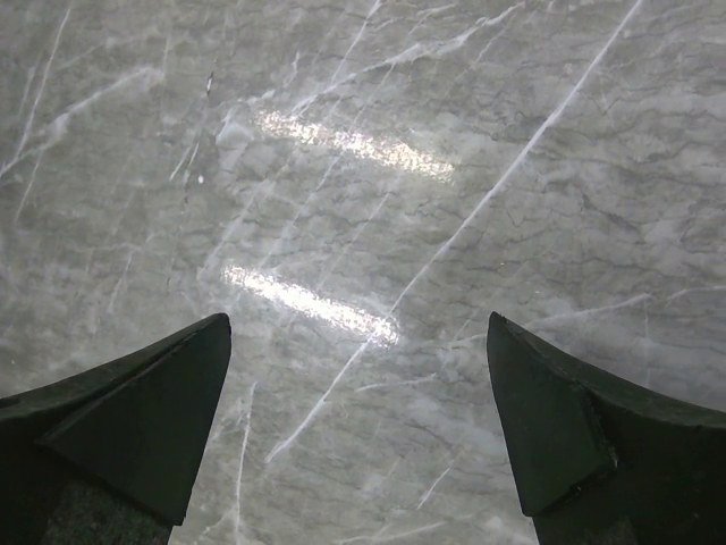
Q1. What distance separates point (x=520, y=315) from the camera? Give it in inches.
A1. Approximately 8.5 inches.

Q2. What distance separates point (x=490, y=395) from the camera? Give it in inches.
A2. Approximately 8.8 inches.

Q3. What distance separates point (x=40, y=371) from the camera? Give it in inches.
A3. Approximately 12.8 inches.

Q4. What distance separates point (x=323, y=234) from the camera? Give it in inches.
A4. Approximately 9.7 inches.

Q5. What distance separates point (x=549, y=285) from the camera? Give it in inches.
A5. Approximately 8.3 inches.

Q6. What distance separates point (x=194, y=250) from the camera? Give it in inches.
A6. Approximately 10.7 inches.

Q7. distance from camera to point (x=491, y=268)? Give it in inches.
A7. Approximately 8.6 inches.

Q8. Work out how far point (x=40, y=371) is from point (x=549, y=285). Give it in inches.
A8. Approximately 13.9 inches.

